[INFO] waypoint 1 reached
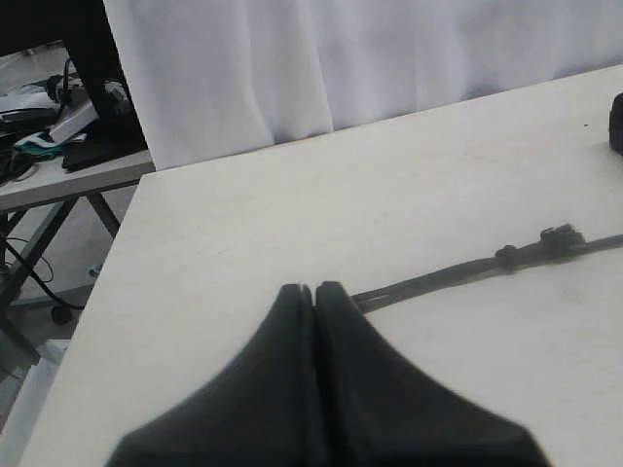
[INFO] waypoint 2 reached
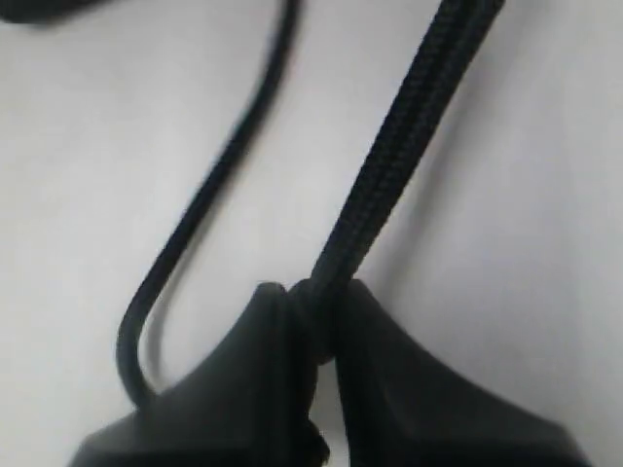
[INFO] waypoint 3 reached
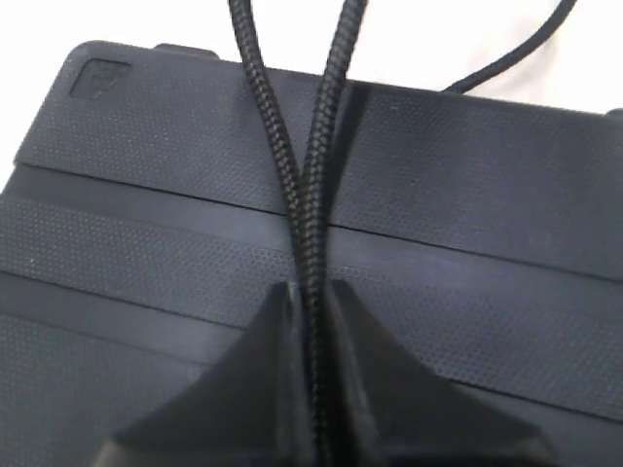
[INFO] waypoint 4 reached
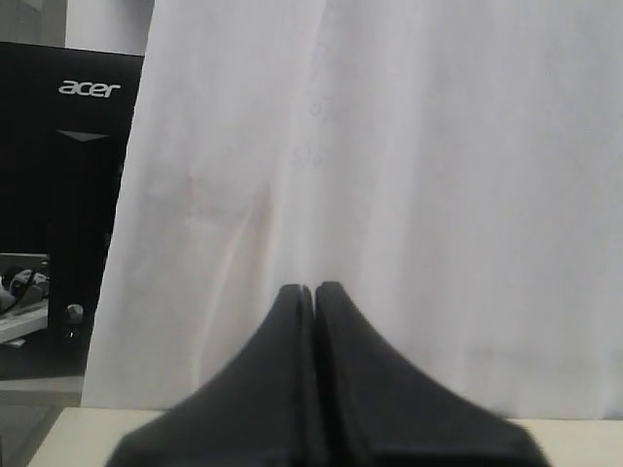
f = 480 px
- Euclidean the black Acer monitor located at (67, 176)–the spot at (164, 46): 289mm
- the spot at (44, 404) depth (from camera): 740mm
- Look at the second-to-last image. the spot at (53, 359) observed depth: 123mm
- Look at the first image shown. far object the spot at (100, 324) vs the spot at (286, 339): The spot at (100, 324)
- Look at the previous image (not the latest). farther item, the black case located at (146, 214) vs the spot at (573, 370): The black case located at (146, 214)
